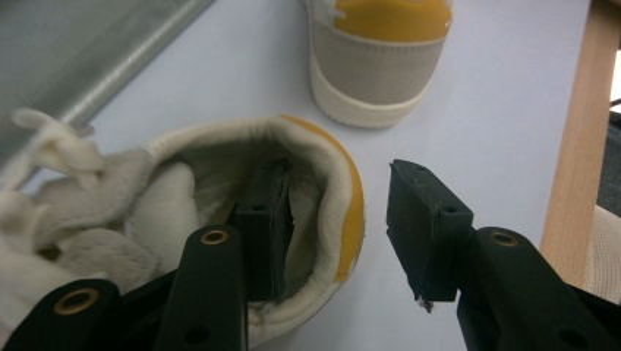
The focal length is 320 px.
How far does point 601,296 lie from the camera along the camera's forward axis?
205mm

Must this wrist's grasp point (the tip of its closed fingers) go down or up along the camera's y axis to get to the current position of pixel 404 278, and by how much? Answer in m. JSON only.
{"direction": "down", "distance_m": 0.037}

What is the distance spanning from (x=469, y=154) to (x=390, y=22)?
8.8cm

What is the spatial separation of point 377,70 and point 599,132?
18.9 centimetres

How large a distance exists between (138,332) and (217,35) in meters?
0.163

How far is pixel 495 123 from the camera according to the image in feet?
0.593

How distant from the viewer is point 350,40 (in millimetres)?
127

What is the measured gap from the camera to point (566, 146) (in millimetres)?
205

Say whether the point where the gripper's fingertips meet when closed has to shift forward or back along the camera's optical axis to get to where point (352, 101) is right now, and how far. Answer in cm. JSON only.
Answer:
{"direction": "forward", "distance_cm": 3.6}

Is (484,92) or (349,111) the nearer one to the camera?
(349,111)

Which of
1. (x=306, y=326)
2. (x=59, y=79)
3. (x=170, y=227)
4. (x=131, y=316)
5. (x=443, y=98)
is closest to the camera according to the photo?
(x=131, y=316)

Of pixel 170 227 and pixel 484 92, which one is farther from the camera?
pixel 484 92

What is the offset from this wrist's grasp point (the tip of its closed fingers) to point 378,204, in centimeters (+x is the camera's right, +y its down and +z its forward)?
(2.3, 0.6, 3.8)

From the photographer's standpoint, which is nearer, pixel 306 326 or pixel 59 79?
pixel 306 326

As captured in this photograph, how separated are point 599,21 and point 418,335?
0.994 ft

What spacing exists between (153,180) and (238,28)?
12.6 centimetres

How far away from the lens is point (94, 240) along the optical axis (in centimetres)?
7.7

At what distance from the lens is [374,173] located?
158 millimetres

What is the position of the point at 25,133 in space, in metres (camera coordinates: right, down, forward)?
(-0.125, -0.019, 0.139)

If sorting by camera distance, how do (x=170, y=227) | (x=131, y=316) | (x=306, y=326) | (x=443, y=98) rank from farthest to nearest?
(x=443, y=98), (x=306, y=326), (x=170, y=227), (x=131, y=316)

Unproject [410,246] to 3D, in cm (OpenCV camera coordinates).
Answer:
(2.7, 1.9, 8.7)

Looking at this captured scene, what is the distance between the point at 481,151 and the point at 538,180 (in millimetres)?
33

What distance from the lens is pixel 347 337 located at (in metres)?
0.126

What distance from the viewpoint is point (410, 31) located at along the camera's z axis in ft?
0.397

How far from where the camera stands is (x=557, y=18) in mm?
227

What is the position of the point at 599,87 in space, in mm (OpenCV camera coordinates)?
(212, -65, 232)

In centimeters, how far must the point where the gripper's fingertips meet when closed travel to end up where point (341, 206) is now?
3.7
